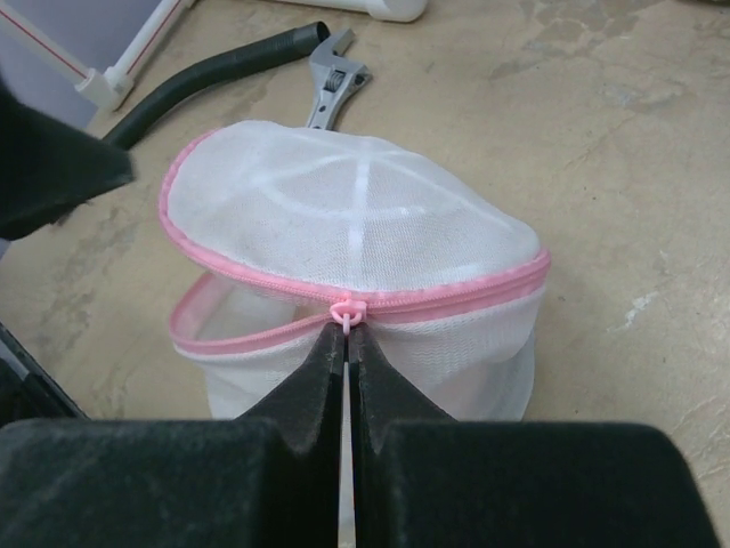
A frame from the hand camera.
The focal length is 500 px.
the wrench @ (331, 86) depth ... 40.9 cm
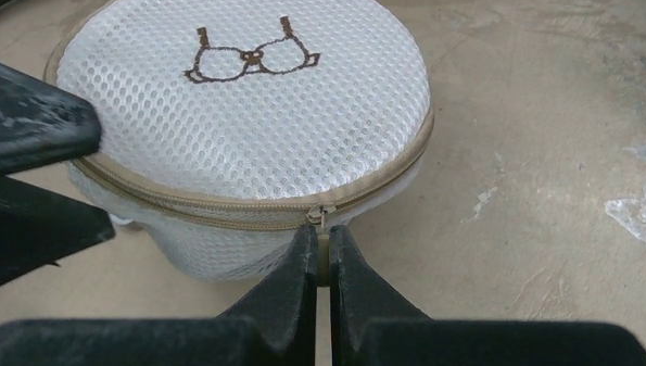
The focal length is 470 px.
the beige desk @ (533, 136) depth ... 28.5 cm
